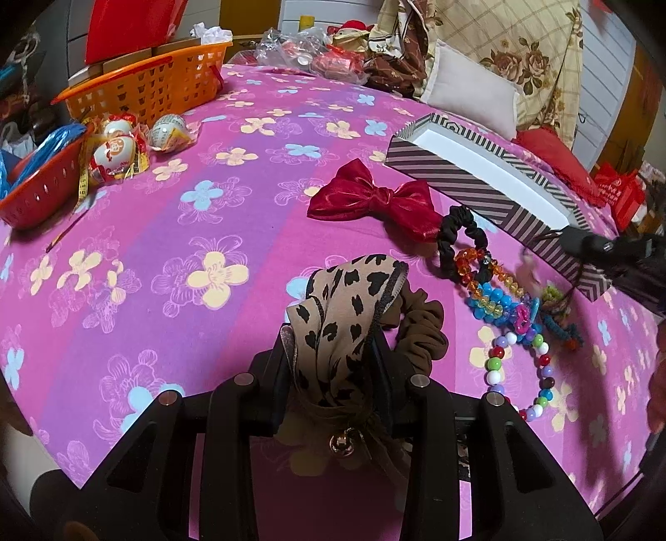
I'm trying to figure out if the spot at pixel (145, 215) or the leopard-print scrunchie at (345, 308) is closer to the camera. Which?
the leopard-print scrunchie at (345, 308)
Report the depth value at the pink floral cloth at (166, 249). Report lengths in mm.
151 millimetres
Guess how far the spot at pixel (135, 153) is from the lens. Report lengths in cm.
19.4 centimetres
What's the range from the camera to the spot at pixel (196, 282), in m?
0.140 metres
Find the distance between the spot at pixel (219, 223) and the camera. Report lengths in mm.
172 millimetres
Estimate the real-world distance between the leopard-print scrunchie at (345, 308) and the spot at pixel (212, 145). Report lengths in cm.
25.3 centimetres
